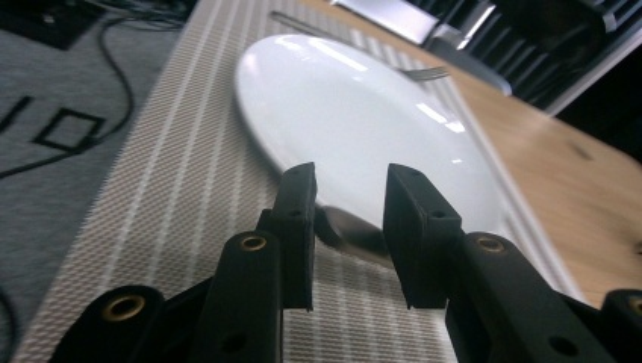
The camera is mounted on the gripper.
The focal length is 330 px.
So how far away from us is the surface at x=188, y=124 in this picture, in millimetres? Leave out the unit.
168
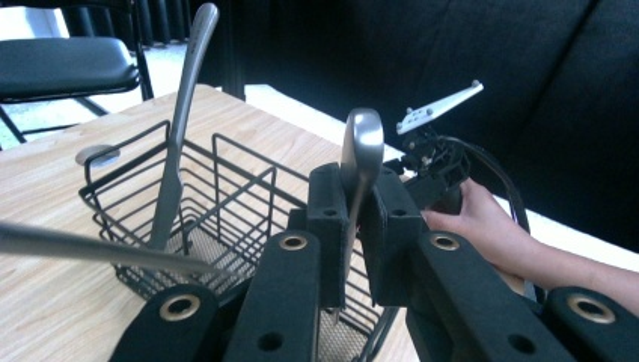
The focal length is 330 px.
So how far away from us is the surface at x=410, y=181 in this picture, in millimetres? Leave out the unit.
344
